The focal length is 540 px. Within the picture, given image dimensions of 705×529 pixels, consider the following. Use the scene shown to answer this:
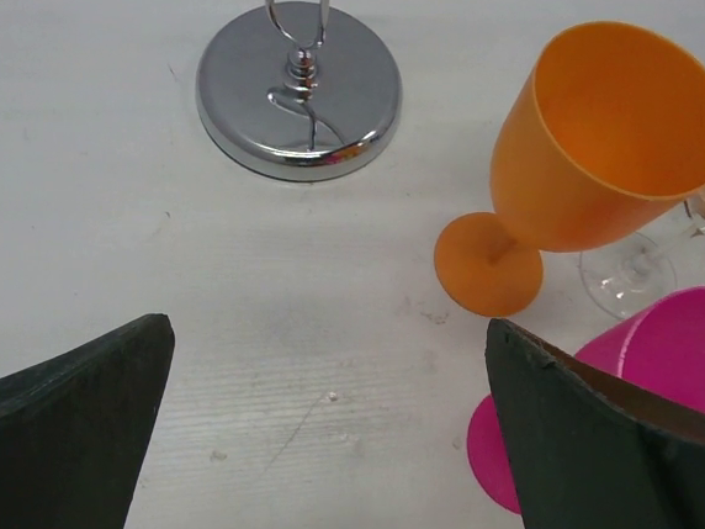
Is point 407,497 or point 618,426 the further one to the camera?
point 407,497

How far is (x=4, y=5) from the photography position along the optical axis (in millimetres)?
392

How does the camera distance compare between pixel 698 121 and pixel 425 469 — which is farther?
pixel 425 469

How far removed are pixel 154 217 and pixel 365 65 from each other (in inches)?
7.23

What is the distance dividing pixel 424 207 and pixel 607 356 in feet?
0.698

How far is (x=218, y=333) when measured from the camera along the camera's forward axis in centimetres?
32.0

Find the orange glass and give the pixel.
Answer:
(590,162)

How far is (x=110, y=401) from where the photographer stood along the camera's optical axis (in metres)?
0.110

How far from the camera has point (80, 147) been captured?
0.356 metres

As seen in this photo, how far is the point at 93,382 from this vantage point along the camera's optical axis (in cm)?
10.2

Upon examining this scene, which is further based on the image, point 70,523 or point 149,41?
point 149,41

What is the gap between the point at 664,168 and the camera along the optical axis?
0.236 m

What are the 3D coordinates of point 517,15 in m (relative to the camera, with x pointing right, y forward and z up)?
(0.139, 0.451, 0.211)

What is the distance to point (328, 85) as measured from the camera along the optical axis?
1.230 feet

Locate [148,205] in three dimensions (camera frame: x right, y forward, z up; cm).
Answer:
(-13.3, 34.6, 3.9)

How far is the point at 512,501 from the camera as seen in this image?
11.80 inches

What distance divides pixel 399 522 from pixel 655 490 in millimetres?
252

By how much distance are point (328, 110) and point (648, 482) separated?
1.093ft
